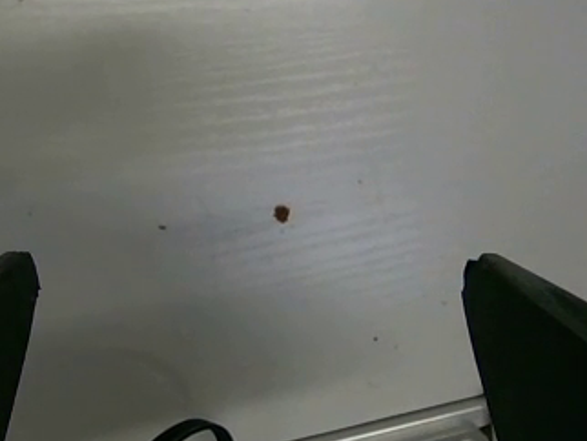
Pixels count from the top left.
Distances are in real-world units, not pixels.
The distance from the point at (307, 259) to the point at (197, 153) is 5.4 centimeters.
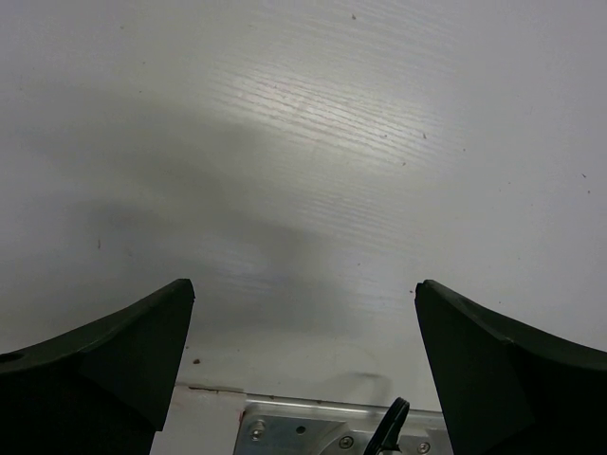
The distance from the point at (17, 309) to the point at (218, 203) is 12.7 centimeters.
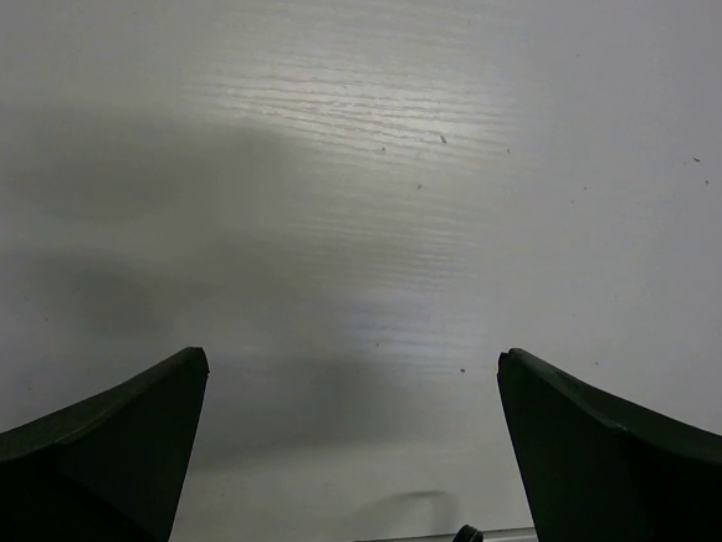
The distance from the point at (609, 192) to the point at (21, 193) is 22.7 centimeters.
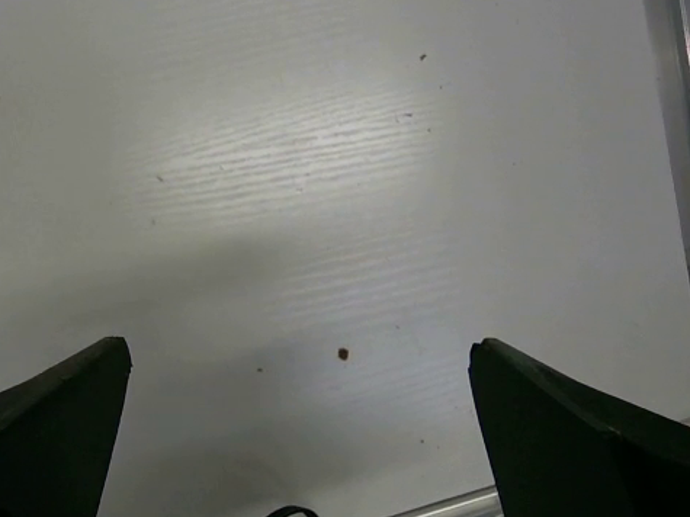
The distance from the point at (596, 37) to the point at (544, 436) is 24.5 centimeters.
